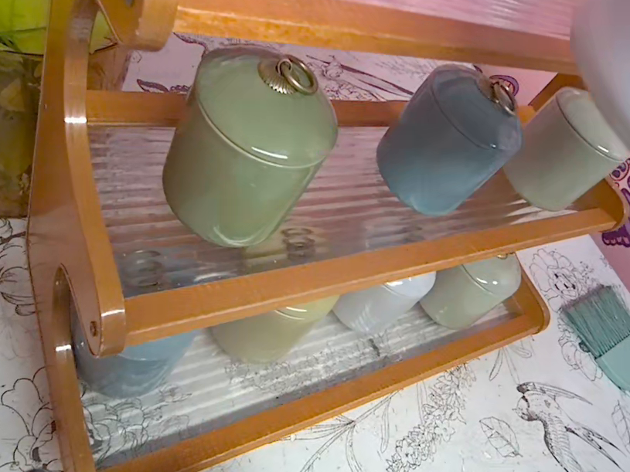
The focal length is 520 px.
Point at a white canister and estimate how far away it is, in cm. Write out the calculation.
Position in the image: (369, 311)
Edge pixels: (339, 319), (422, 297)
Size in pixels = √((422 - 339)² + (319 - 297)²) = 86 px
True size ≈ 7.6 cm
Distance = focal length × true size / size in pixels = 520 × 7.6 / 86 = 46.0 cm
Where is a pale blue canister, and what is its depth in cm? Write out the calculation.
Position in the image: (451, 137)
Edge pixels: (394, 193), (502, 82)
Size in pixels = √((502 - 394)² + (193 - 82)²) = 155 px
True size ≈ 9.8 cm
Distance = focal length × true size / size in pixels = 520 × 9.8 / 155 = 32.9 cm
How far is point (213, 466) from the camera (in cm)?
36.6
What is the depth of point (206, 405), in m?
0.389
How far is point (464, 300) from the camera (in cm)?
47.8
